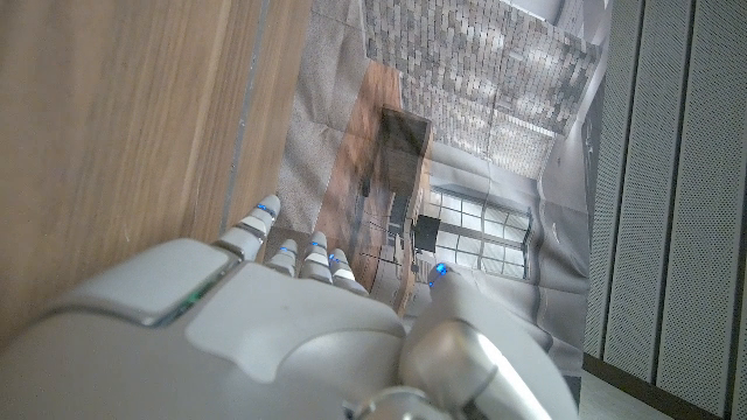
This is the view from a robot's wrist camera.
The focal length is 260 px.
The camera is 9.7 cm above the table.
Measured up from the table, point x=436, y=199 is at 35.2 cm.
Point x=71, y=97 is 0.0 cm above the table.
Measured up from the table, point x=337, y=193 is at 12.0 cm.
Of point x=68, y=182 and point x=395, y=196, point x=68, y=182 is lower.
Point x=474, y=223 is 45.9 cm above the table.
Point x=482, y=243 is 49.0 cm above the table.
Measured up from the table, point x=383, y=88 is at 18.3 cm.
